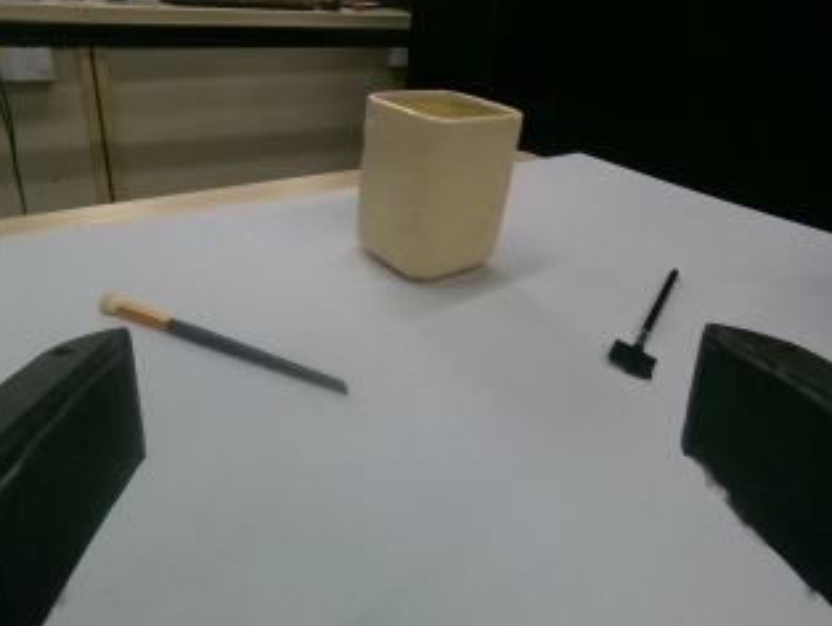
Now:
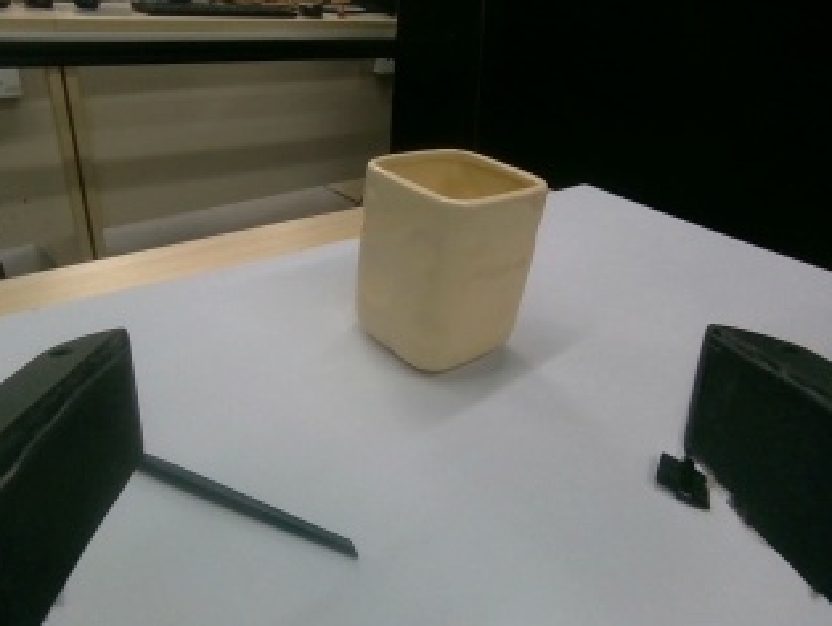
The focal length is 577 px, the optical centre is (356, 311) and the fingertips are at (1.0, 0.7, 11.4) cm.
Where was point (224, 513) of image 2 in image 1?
[235, 361]
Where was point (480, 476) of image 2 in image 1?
[457, 350]
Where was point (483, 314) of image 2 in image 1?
[466, 226]
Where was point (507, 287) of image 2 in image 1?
[488, 203]
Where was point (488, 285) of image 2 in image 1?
[471, 197]
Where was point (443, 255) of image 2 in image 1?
[431, 168]
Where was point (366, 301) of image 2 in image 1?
[366, 219]
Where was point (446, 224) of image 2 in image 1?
[433, 140]
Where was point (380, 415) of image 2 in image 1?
[373, 307]
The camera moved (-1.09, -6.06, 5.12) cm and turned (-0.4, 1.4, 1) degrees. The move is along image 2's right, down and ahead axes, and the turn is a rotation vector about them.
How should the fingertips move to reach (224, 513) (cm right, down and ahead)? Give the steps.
Same point in image 1: (235, 361)
Lens distortion: small
Corrected for the turn = (235, 361) rotated by (0.4, -1.4, -1) degrees = (221, 359)
Disparity in y = 359 − 513 = -154 px
Pixels from centre = 359 − 311 = 48 px
Depth = (focal length × move down − pixels from centre × move ahead) / disparity = (577 × (-6.06) − 48 × 5.12) / (-154) = (-3496.62 − 245.76) / (-154) = -3742.38 / (-154) = 24.3 cm
Right of the camera = (x − centre x) × depth / focal length = (224 − 356) × 24.3 / 577 = -5.6 cm
Down from the camera = (y − centre y) × depth / focal length = (513 − 311) × 24.3 / 577 = 8.5 cm
Offset = (right, down, depth) − fingertips = (-5.6, 8.5, 24.3) − (1.0, 0.7, 11.4) = (-6.6, 7.8, 12.9) cm
If I closed now, would that point be between the fingertips? no
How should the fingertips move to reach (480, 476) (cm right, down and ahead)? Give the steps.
Same point in image 1: (457, 350)
Lens distortion: small
Corrected for the turn = (457, 350) rotated by (0.4, -1.4, -1) degrees = (443, 344)
Disparity in y = 344 − 476 = -132 px
Pixels from centre = 344 − 311 = 33 px
Depth = (focal length × move down − pixels from centre × move ahead) / disparity = (577 × (-6.06) − 33 × 5.12) / (-132) = (-3496.62 − 168.96) / (-132) = -3665.58 / (-132) = 27.8 cm
Right of the camera = (x − centre x) × depth / focal length = (480 − 356) × 27.8 / 577 = 6.0 cm
Down from the camera = (y − centre y) × depth / focal length = (476 − 311) × 27.8 / 577 = 7.9 cm
Offset = (right, down, depth) − fingertips = (6.0, 7.9, 27.8) − (1.0, 0.7, 11.4) = (5.0, 7.2, 16.4) cm
If I closed now, would that point be between the fingertips? no
